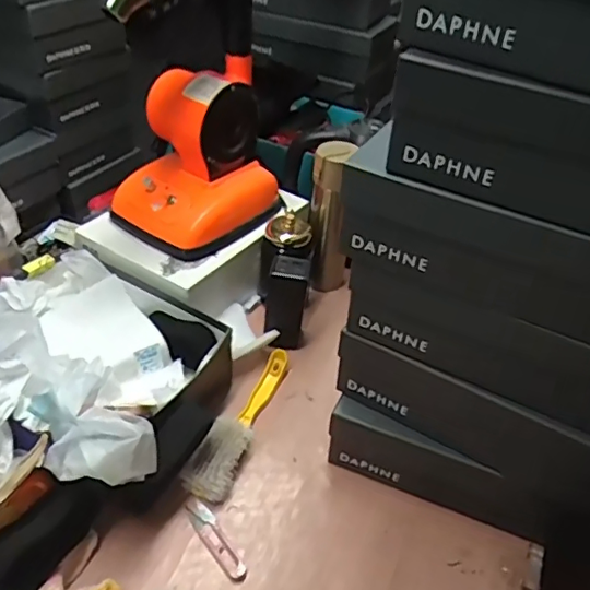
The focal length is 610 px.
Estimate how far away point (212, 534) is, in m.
0.656
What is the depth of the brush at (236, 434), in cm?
76.6
